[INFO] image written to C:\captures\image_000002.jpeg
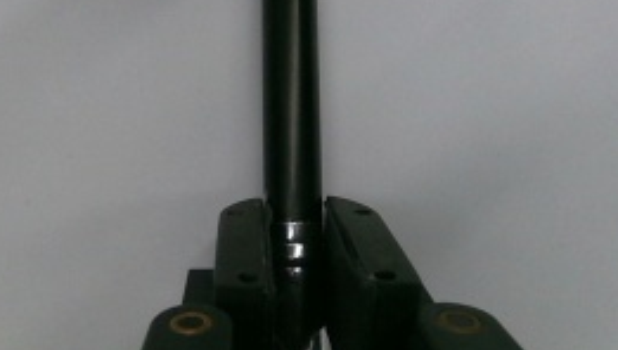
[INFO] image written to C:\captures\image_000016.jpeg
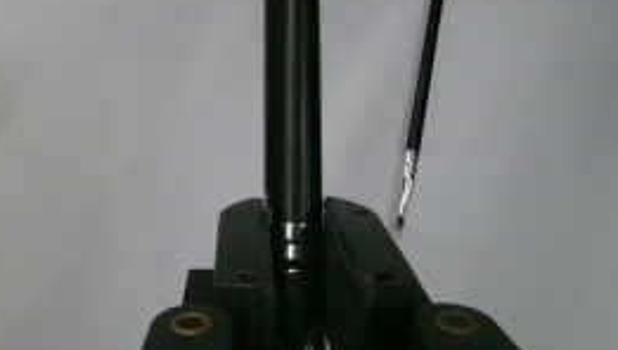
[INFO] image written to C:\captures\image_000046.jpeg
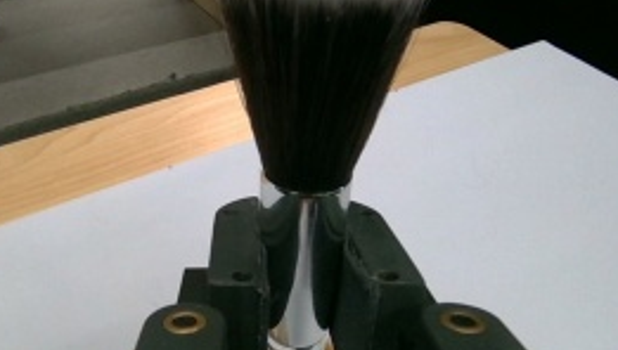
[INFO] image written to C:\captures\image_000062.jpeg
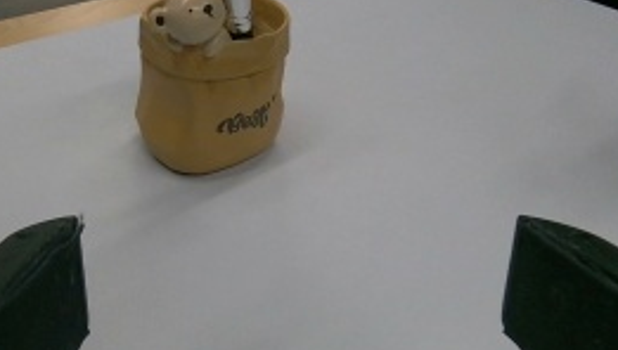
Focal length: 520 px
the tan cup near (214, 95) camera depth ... 10.1in
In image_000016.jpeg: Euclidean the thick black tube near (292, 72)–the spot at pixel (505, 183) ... 6.3in
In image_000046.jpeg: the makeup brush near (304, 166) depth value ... 3.1in
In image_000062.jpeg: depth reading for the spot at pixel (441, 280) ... 9.9in
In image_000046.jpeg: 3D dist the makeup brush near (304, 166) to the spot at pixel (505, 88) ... 16.5in
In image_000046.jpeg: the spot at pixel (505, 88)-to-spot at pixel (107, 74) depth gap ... 40.3in
